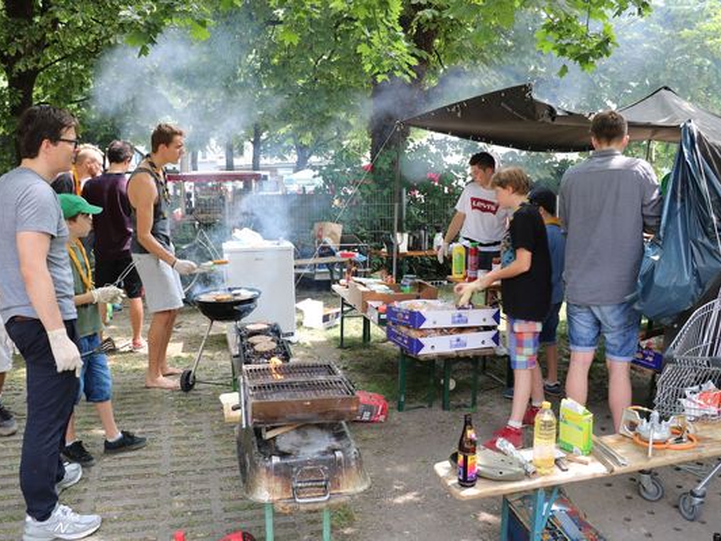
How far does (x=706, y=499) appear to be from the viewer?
3.81m

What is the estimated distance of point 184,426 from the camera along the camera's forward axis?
502 centimetres

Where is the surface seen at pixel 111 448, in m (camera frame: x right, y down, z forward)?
(-1.81, 1.29, 4.45)

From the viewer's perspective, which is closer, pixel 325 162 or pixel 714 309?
pixel 714 309

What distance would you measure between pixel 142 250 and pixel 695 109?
4.97 m

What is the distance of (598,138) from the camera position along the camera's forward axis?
12.7ft

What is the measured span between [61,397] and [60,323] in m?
0.46

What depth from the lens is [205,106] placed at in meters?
14.4

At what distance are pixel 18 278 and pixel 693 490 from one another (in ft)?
13.0

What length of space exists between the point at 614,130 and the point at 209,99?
1168cm

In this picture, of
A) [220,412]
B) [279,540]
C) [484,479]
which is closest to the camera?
[484,479]

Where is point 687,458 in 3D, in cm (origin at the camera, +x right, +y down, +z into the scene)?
(168, 97, 305)

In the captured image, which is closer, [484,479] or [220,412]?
[484,479]

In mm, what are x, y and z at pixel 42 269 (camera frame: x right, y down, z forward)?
(-1533, -7, 2960)

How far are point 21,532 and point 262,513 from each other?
1.36 meters

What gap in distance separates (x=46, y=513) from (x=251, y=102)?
454 inches

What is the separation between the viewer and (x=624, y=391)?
3.88 metres

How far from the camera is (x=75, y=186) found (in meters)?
6.07

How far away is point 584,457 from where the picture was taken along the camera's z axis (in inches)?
118

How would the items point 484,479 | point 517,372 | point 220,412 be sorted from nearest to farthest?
point 484,479 < point 517,372 < point 220,412

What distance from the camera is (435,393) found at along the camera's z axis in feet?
18.7

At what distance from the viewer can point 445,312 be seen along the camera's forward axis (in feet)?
16.3
